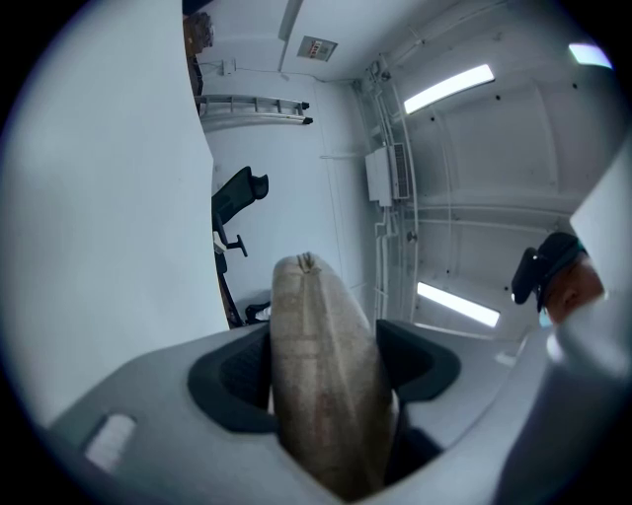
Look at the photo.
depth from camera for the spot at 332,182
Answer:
2263 millimeters
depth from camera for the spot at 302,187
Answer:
2102 millimeters
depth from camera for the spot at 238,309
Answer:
1995 millimeters
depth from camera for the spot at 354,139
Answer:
2251 millimeters
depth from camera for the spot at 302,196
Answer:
2129 millimeters
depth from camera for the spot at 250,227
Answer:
1914 millimeters
